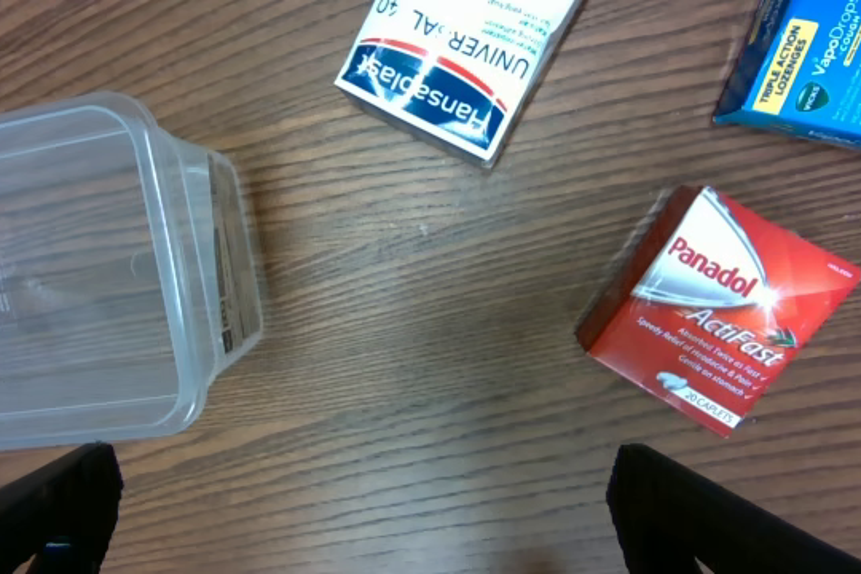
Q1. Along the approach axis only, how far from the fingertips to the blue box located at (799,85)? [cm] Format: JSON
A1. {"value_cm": 14.6}

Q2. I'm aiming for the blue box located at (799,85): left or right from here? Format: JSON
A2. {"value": "right"}

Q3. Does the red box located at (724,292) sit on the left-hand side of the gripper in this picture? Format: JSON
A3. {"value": false}

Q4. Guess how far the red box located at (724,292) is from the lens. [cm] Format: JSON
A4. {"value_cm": 21.5}

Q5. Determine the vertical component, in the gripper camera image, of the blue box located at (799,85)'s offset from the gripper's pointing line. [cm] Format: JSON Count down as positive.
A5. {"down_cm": -5.9}

